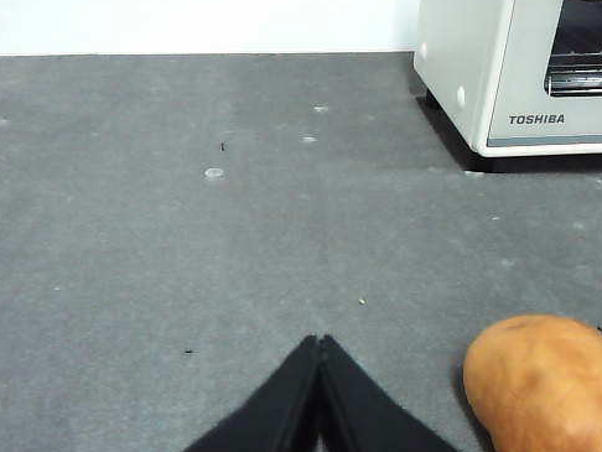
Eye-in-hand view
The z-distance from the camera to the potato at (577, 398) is 0.19 meters.
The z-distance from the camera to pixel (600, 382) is 0.19 meters.
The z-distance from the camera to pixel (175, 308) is 0.32 meters.
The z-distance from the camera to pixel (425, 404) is 0.26 meters.
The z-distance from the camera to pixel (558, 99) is 0.40 meters.
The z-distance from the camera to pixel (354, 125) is 0.54 meters.
